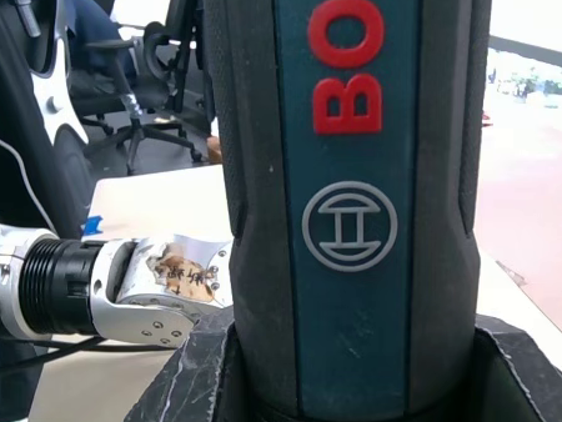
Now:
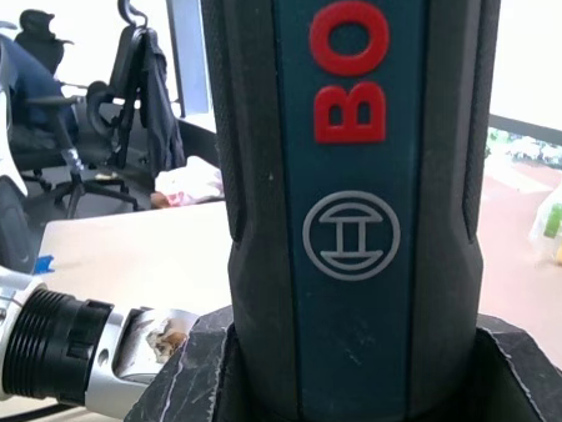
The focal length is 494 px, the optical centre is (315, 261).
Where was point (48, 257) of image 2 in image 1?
[97, 218]
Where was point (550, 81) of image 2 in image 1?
out of view
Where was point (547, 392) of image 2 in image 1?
on the gripper
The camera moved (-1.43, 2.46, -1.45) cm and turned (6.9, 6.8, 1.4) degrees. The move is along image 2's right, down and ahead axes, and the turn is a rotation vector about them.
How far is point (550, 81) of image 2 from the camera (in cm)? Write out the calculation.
Match in image 1: out of view, so can't triangulate
Estimated depth ≈ 87.8 cm
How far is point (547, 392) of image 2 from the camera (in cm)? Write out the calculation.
Match in image 1: it moves with the camera, so can't triangulate
Estimated depth ≈ 6.3 cm
